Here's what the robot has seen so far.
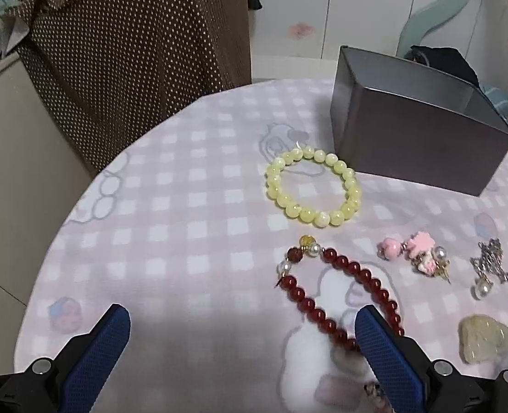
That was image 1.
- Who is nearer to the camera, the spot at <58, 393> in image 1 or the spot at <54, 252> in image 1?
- the spot at <58, 393> in image 1
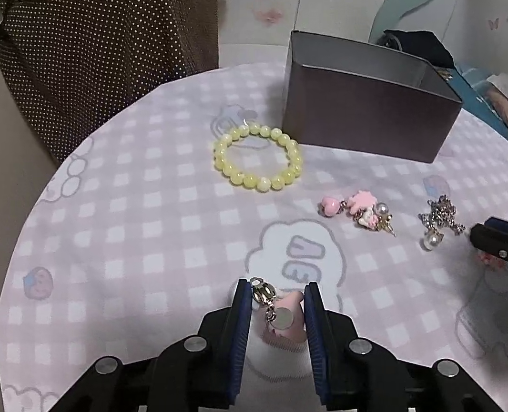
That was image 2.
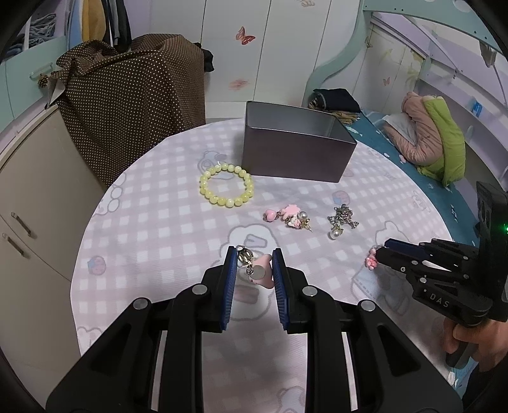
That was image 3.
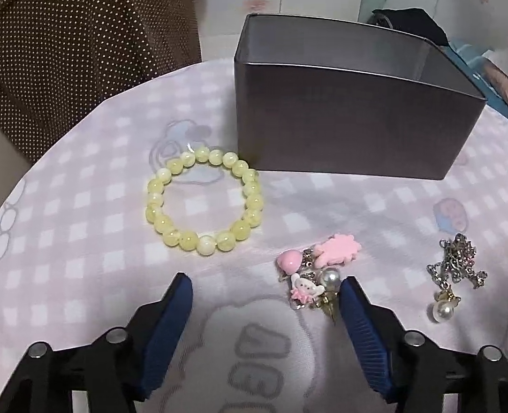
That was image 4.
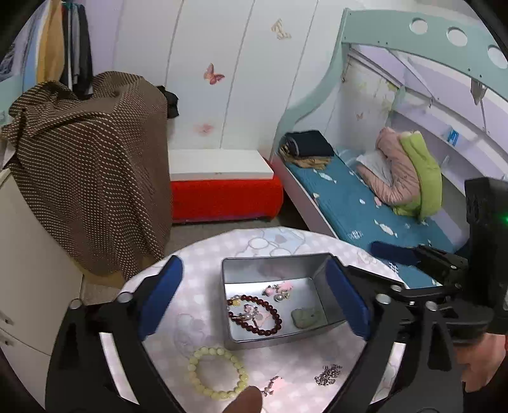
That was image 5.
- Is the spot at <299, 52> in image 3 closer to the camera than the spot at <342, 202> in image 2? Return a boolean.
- false
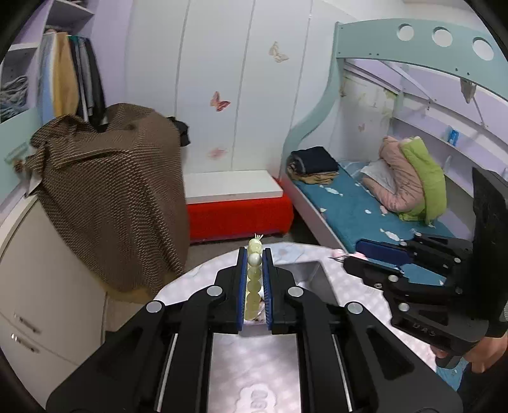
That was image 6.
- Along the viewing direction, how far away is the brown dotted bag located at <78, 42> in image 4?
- approximately 0.411 m
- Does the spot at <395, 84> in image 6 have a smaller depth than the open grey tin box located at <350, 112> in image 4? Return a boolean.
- false
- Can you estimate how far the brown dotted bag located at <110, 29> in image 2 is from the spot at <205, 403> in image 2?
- approximately 0.648 m
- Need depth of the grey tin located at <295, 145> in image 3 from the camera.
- approximately 0.217 m
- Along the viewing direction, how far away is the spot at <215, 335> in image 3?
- approximately 0.125 m
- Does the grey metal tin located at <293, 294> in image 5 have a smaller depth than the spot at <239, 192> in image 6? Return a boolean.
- true
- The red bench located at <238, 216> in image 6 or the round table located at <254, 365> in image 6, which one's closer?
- the round table
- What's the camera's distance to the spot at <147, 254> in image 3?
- approximately 0.161 m
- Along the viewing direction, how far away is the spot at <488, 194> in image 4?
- approximately 0.160 m
